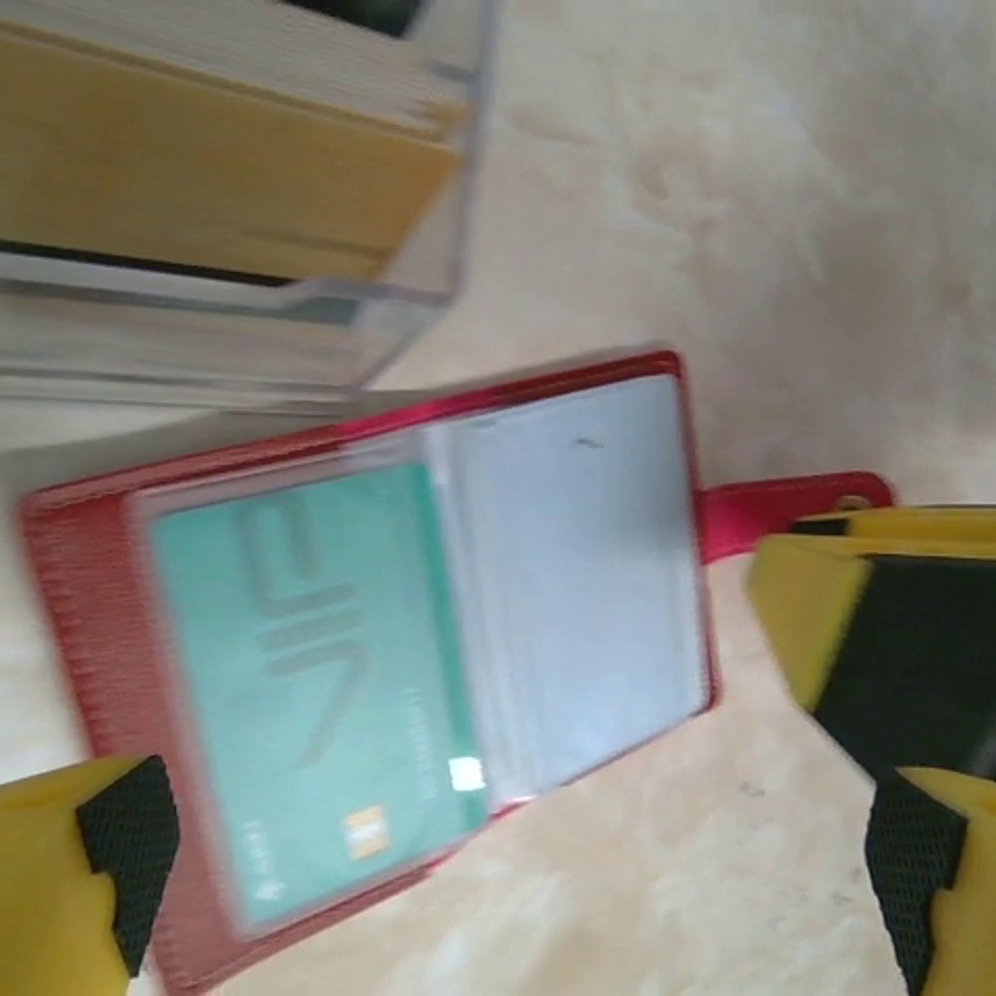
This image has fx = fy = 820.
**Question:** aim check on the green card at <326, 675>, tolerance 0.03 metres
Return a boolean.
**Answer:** false

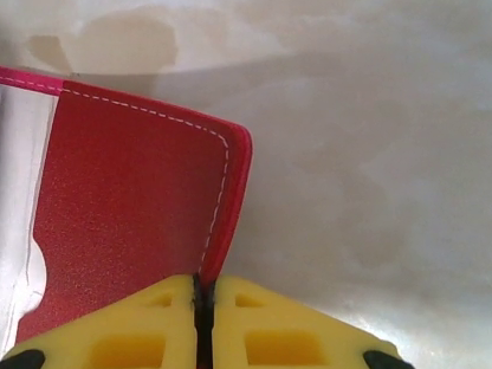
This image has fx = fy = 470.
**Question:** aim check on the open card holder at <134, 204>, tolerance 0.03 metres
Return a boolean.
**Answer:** true

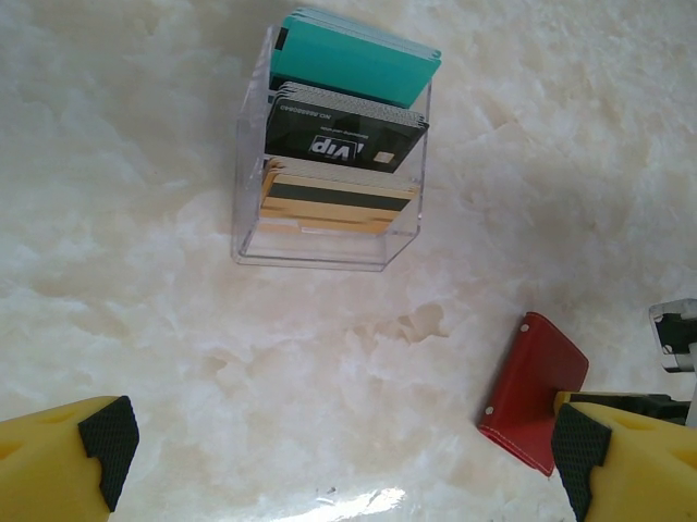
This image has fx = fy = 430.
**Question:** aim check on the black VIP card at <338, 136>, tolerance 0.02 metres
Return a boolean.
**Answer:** false

